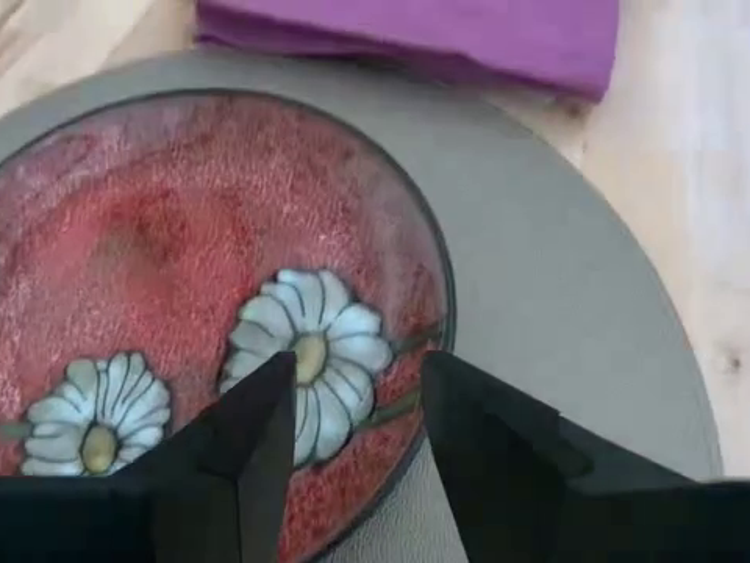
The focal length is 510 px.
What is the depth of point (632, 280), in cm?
20.4
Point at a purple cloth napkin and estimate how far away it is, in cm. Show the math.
Location: (542, 41)
Endpoints: (253, 50), (613, 50)
Size in the image = 613 - 253 = 360 px
Real size ≈ 18.7 cm
Distance from the camera = focal length · real size / size in the image = 510 · 18.7 / 360 = 26.5 cm
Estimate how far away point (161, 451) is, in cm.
6.2
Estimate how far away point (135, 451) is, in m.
0.175
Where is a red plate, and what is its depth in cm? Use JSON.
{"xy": [100, 255], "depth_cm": 21.6}
